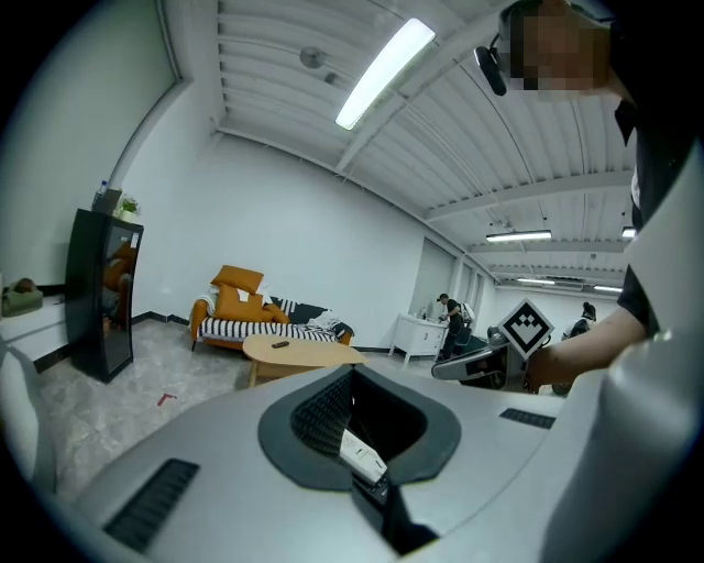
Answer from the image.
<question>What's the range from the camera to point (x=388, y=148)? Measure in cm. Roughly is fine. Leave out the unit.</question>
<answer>178</answer>
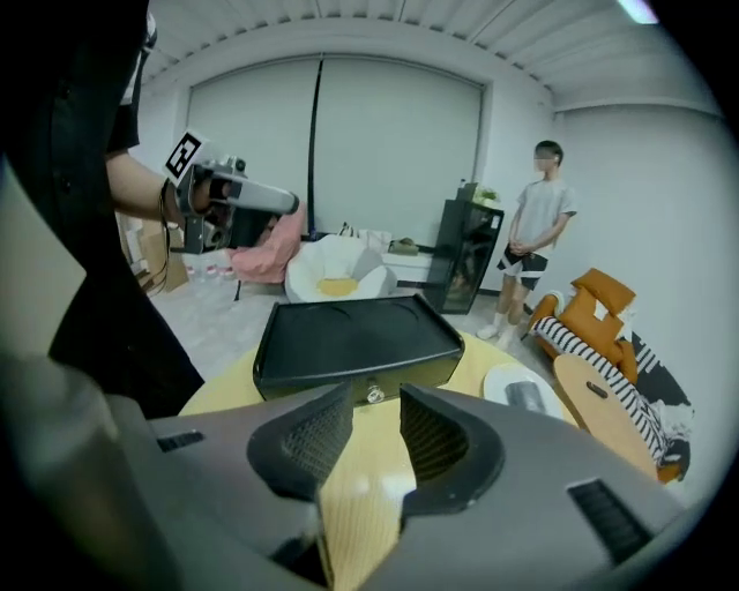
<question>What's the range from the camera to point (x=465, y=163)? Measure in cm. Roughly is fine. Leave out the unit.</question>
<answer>148</answer>
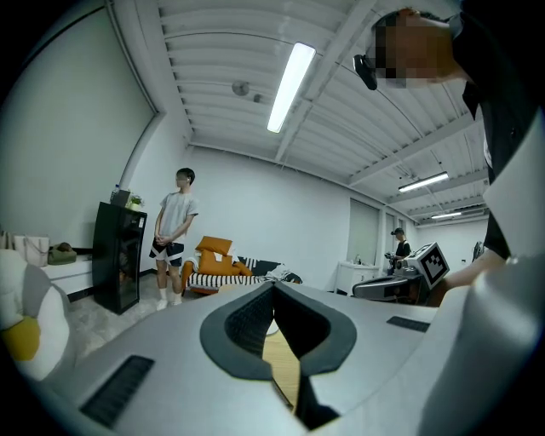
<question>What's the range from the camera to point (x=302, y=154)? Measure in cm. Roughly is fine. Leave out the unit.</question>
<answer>248</answer>
